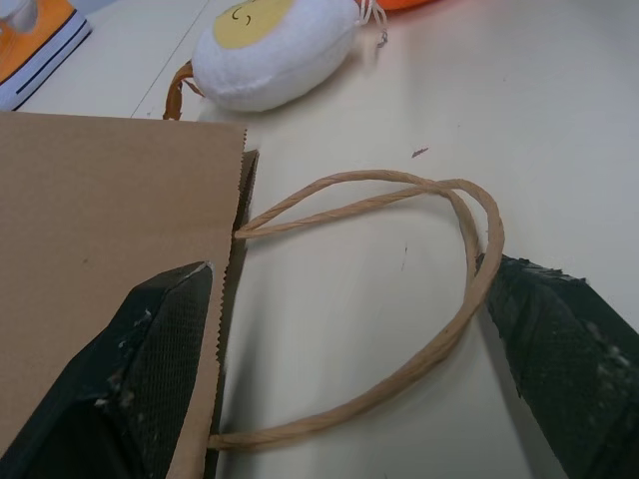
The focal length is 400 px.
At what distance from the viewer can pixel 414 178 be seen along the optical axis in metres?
0.144

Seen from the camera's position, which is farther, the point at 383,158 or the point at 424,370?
the point at 383,158

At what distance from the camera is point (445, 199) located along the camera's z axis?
0.457ft

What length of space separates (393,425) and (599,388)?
55mm

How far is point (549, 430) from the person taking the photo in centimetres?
7.3

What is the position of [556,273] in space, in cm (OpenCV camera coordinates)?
(4.7, 0.7, 7.7)

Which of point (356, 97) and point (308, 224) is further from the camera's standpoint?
point (356, 97)

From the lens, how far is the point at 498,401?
9.7 centimetres

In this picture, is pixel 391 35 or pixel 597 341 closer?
pixel 597 341

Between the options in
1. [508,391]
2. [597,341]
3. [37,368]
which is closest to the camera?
[597,341]

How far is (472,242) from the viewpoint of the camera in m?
0.125

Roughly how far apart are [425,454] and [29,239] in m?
0.156

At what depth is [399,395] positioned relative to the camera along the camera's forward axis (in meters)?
0.107

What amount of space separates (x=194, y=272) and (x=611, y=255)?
108mm

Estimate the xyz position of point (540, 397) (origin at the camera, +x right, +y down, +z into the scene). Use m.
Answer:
(0.043, 0.031, 0.076)

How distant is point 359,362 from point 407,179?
0.068 metres

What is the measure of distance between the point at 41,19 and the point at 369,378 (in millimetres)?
594

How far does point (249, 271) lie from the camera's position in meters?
0.158

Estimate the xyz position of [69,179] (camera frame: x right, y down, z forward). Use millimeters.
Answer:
(-105, -26, 163)

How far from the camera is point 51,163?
0.165 metres

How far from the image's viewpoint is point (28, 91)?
44.3cm

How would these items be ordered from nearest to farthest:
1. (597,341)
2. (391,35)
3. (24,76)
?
(597,341), (391,35), (24,76)

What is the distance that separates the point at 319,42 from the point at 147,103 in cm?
15.6
